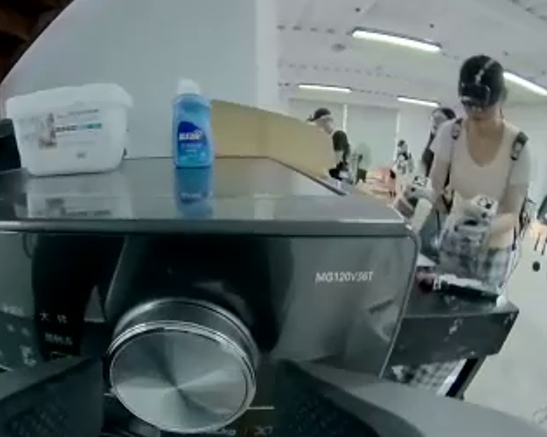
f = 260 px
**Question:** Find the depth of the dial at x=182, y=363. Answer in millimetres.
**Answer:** I'd estimate 86 mm.

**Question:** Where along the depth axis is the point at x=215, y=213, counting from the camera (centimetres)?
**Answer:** About 10.3 cm.

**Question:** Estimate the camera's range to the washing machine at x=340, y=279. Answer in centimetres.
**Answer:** About 11.0 cm from the camera.

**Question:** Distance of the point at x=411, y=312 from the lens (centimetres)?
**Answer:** About 60.3 cm from the camera.

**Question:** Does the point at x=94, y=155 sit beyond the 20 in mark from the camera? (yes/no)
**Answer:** no

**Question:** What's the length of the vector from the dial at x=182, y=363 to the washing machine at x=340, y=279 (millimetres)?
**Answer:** The distance is about 71 mm.

